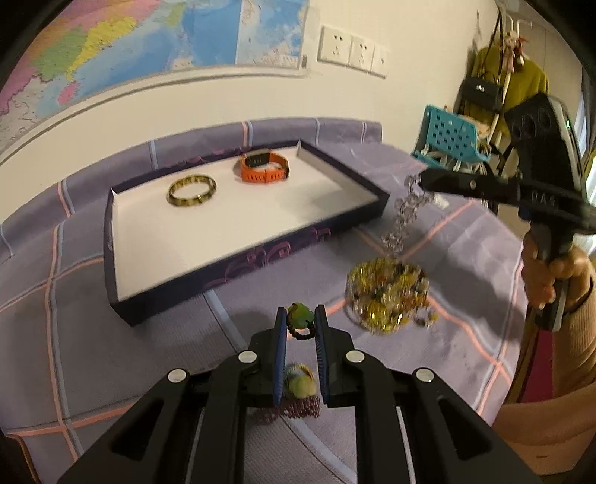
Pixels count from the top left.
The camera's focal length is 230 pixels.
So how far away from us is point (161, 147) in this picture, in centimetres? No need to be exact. 28
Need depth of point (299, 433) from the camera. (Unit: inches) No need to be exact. 4
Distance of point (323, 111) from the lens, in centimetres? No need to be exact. 44
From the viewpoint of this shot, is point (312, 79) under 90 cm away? yes
